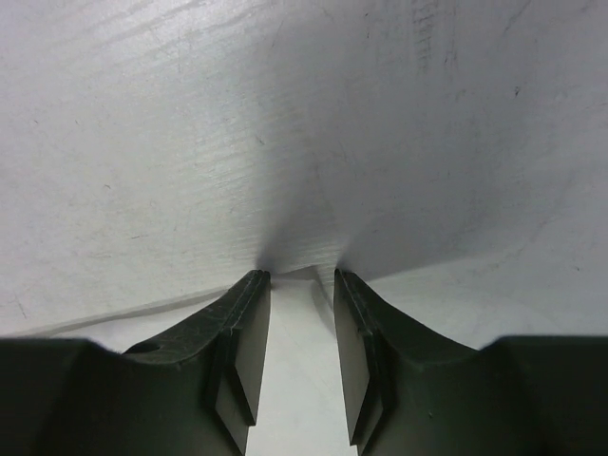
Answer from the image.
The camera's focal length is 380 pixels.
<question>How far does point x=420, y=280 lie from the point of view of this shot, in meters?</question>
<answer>Approx. 0.146 m</answer>
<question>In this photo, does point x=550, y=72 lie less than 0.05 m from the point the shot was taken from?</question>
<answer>No</answer>
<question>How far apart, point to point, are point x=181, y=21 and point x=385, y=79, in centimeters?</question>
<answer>Approx. 5.4 cm</answer>
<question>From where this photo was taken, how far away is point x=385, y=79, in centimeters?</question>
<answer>Approx. 9.8 cm</answer>
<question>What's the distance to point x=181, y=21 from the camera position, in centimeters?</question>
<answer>Approx. 9.3 cm</answer>
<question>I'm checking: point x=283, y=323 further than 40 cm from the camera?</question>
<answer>No</answer>
